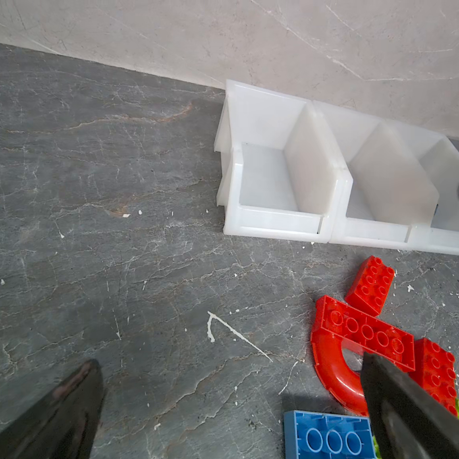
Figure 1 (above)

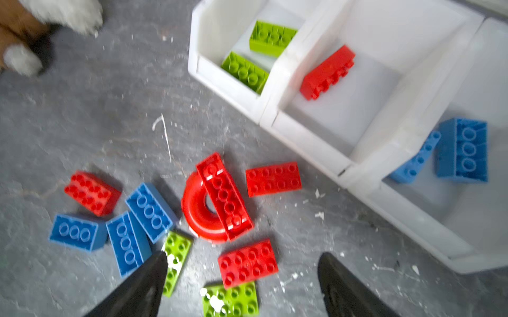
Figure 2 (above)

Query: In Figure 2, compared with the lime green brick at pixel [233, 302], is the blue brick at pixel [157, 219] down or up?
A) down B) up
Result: B
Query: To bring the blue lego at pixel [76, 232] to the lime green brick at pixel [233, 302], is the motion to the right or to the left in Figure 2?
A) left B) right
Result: B
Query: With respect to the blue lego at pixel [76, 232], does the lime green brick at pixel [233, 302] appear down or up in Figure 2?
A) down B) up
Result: A
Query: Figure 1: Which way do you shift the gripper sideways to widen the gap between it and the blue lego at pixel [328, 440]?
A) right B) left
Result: B
